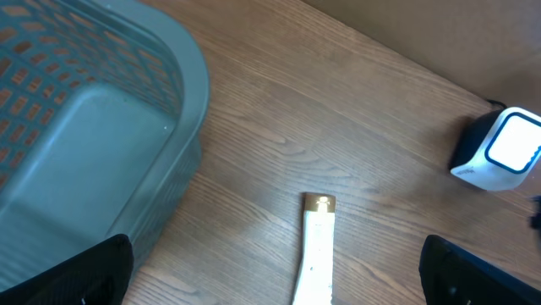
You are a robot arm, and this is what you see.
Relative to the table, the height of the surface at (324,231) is 3.2 cm.
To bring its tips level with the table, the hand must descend 36.6 cm.
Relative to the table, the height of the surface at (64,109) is 2.4 cm.
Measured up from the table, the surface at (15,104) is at 9.8 cm.
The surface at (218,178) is 0.0 cm above the table.
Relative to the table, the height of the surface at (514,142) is 7.7 cm.
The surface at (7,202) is 1.9 cm above the table.
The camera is 46.5 cm above the table.
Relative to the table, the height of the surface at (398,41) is 2.0 cm.
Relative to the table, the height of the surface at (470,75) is 3.4 cm.
